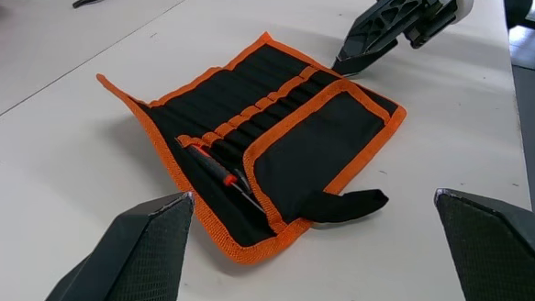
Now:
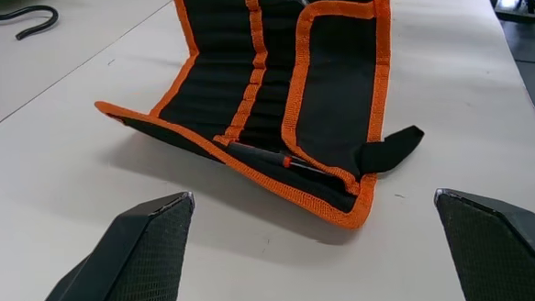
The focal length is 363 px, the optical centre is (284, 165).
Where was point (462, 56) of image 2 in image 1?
[465, 62]
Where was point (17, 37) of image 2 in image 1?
[74, 5]
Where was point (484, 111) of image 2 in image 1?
[471, 112]
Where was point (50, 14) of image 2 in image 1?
out of view
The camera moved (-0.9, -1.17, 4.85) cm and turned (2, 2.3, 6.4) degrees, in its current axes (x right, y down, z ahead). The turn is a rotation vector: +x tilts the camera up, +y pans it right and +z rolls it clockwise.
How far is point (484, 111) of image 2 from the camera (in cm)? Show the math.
Same point in image 1: (471, 112)
Lens distortion: small
Corrected for the turn = (471, 112) rotated by (-2, -2.3, -6.4) degrees = (446, 107)
Disparity in x = 446 - 484 = -38 px
Pixels from centre = 446 - 284 = 162 px
Depth = (focal length × move right - pixels from centre × move ahead) / disparity = (363 × (-0.9) - 162 × 4.85) / (-38) = (-326.7 - 785.7) / (-38) = -1112.4 / (-38) = 29.3 cm
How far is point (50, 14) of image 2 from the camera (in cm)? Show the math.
Same point in image 1: out of view, so can't triangulate
Estimated depth ≈ 42.0 cm
